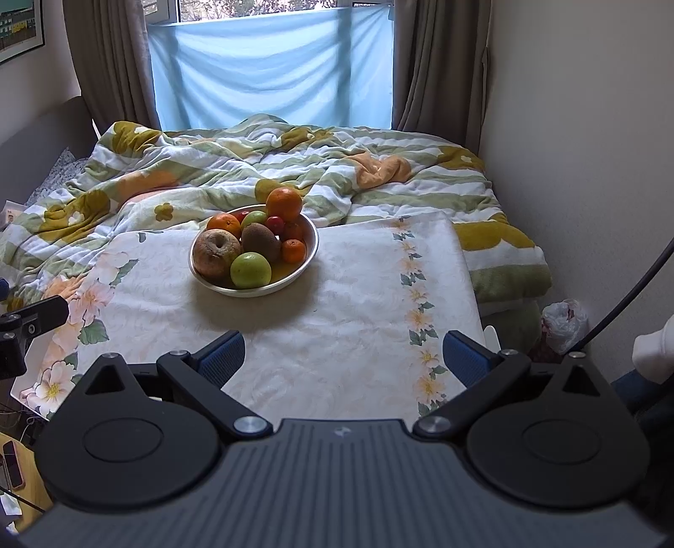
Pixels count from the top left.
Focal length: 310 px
Between the plastic bag at (x=565, y=321) and the spot at (x=157, y=309), the one more in the foreground is the spot at (x=157, y=309).
The distance between the camera and the brown apple at (x=217, y=252) comes out to 39 centimetres.
Of the spot at (x=171, y=72) and the spot at (x=426, y=285), the one farther from the camera is the spot at (x=171, y=72).
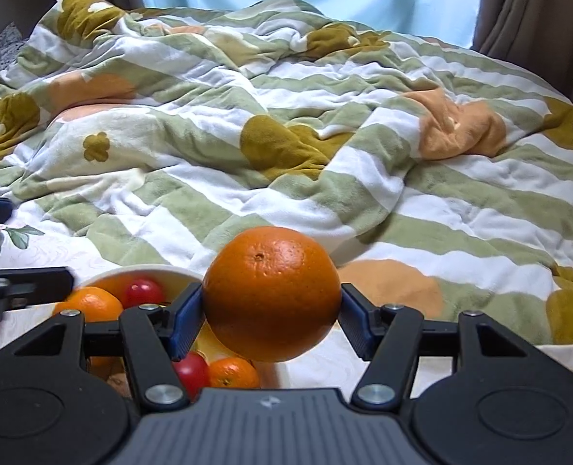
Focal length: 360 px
Between the small orange at (x=233, y=372) and the red fruit at (x=143, y=292), the one more in the foreground is the small orange.
The distance between the camera and the spot at (x=226, y=455) comes out to 4 centimetres.
Of the spot at (x=56, y=162) and the spot at (x=19, y=266), the one farther from the camera is the spot at (x=56, y=162).
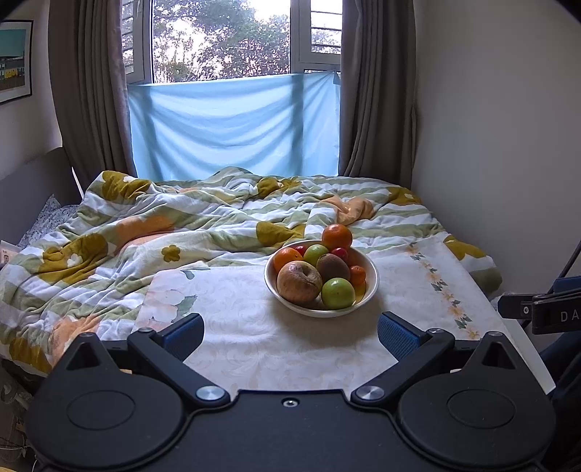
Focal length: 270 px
The distance between the camera and the pale bowl at (x=370, y=287) comes out to 44 centimetres.
Of the green apple at (x=338, y=292) and the spot at (x=319, y=183), the one farther from the camera is the spot at (x=319, y=183).
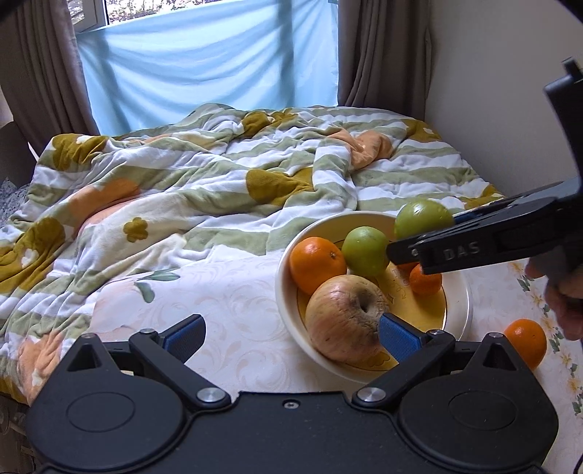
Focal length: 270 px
The distance between the camera and the wrinkled pale apple at (x=344, y=317) comes out to 18 centimetres.
Of the wall at (x=492, y=90) and the green apple at (x=364, y=250), the one farther from the camera is the wall.
